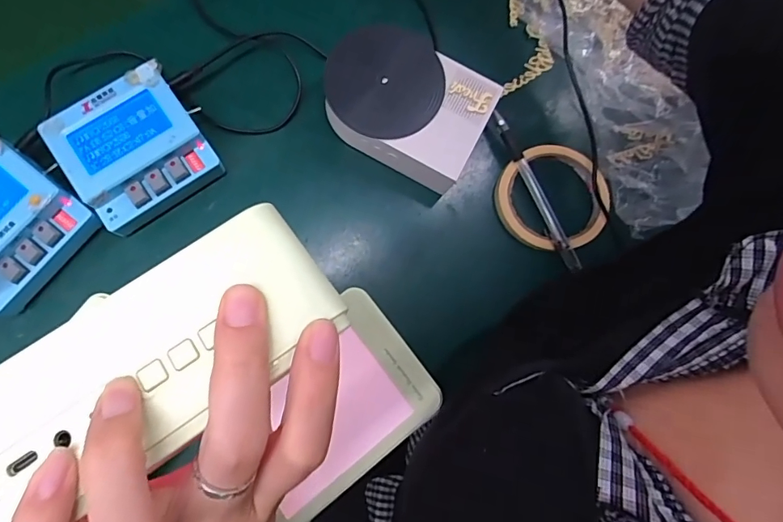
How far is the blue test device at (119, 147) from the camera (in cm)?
36.7
